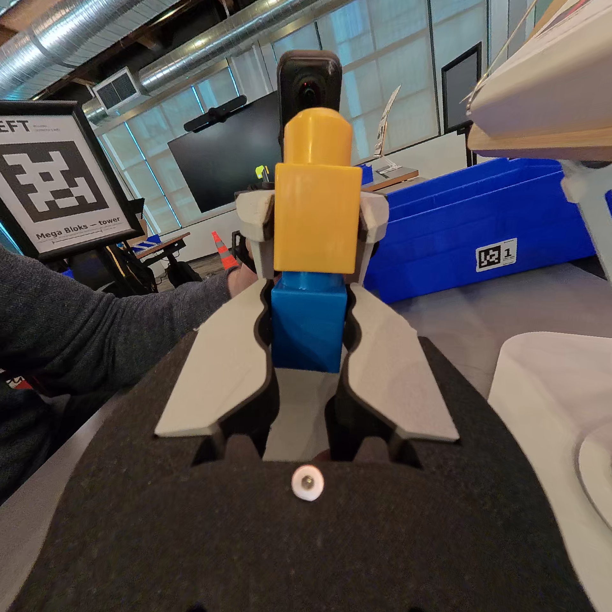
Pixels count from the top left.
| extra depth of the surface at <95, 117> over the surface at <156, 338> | 370 cm. |
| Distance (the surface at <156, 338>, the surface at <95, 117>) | 569 cm. |
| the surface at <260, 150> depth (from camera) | 334 cm. |
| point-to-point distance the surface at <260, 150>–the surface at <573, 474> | 391 cm. |
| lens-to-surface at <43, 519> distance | 21 cm. |
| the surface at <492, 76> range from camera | 11 cm. |
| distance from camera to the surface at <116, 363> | 34 cm. |
